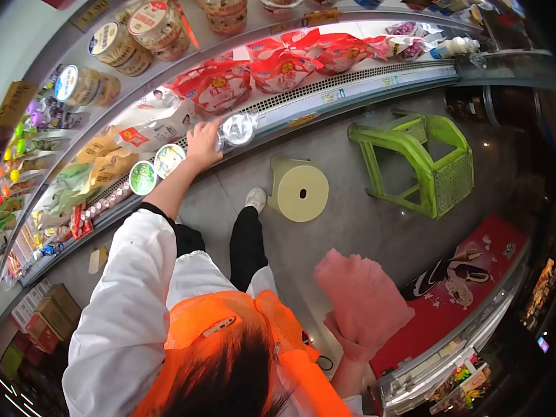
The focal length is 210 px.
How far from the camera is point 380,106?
3.456 feet

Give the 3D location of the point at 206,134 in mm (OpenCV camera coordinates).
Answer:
(-165, -174, 457)

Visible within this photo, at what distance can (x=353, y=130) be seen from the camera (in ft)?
3.318

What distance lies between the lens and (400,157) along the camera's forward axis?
1.139m

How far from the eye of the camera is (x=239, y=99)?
62.9 centimetres

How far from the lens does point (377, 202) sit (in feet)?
4.038

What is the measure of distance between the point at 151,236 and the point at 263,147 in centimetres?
84.5

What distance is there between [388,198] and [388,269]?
0.767 meters

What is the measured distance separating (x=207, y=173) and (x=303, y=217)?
1.690 feet

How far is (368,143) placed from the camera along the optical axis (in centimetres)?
93.5

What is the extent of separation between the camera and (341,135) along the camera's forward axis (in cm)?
106.1

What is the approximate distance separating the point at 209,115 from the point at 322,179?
530 millimetres

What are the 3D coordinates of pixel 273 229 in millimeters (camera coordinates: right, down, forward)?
(-24, 120, 1210)

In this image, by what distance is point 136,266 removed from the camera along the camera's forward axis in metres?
0.192

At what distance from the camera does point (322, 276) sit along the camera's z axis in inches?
14.97

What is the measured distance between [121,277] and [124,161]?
55.2cm

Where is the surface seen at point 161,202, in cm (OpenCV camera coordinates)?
(-19.1, -1.0, 31.6)
